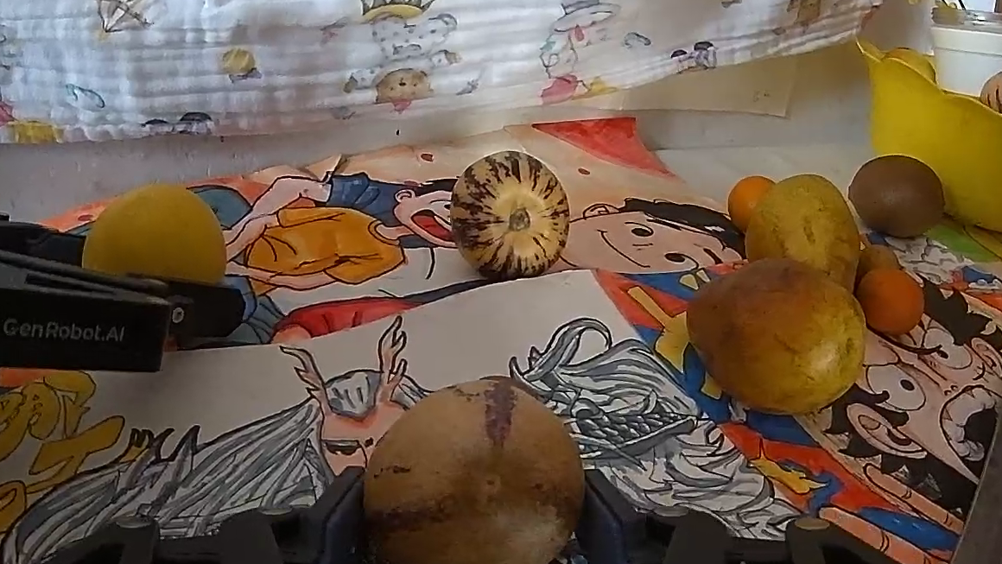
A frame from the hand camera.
**Question:** Against the yellow plastic bowl at (974, 166), is the large brownish-yellow pear-shaped fruit at (776, 336) down or up in the picture?
**Answer:** Down.

**Question:** Would the robot find the striped melon-like fruit at (508, 226) too wide for its fingers, which open to 2 centimetres? True or false?
**Answer:** True.

**Question:** Is the large brownish-yellow pear-shaped fruit at (776, 336) supposed to come closer to the camera or go farther from the camera to get to the yellow plastic bowl at (974, 166)?
**Answer:** Farther.

**Question:** one word, left or right: which side of the striped melon-like fruit at (508, 226) is the yellow plastic bowl at (974, 166) on in the picture?
**Answer:** Right.

**Question:** Toward which side of the image, left or right, must the large brownish-yellow pear-shaped fruit at (776, 336) move to be horizontally centred?
**Answer:** Left.

**Question:** Which direction in the image, down or up, should the large brownish-yellow pear-shaped fruit at (776, 336) be moved toward the striped melon-like fruit at (508, 226)?
**Answer:** Up.

